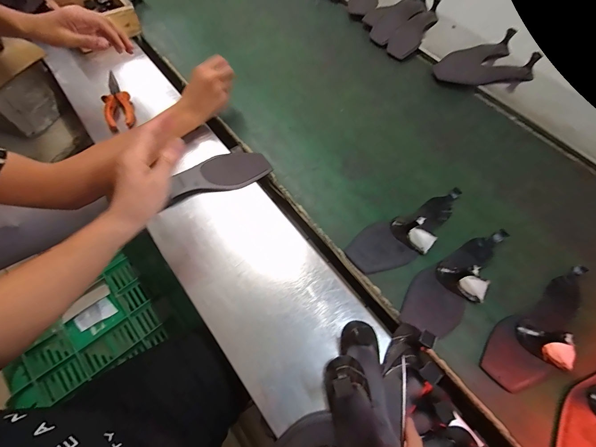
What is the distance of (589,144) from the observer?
632 mm

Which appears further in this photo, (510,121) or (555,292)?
(510,121)

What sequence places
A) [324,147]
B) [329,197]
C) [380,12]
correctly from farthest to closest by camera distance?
[380,12]
[324,147]
[329,197]

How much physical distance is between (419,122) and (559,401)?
542 millimetres

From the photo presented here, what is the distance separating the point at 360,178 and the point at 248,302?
322mm

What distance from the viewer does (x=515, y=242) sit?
508 millimetres

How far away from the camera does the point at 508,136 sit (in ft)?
2.13

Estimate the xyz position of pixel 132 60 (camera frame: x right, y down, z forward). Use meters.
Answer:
(-0.404, -0.399, 0.704)

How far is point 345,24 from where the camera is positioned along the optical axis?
82.7 centimetres

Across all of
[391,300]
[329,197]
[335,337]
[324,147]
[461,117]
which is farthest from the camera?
[461,117]

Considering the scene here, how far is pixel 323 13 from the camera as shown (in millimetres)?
874

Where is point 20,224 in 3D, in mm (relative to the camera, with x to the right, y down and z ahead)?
(-561, 2, 581)

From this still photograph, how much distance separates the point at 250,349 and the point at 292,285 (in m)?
0.11

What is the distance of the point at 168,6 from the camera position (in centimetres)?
85.3

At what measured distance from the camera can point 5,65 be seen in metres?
0.60

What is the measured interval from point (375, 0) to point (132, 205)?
929mm

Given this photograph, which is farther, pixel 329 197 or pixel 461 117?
pixel 461 117

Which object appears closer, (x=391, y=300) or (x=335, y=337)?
(x=335, y=337)

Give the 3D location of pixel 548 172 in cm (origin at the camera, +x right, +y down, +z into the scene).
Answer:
(51.8, -10.7, 59.5)

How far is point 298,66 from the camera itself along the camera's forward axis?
0.73 meters

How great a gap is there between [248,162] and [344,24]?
1.895 ft

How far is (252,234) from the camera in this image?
484 mm

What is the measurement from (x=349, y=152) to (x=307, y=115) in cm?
13.5
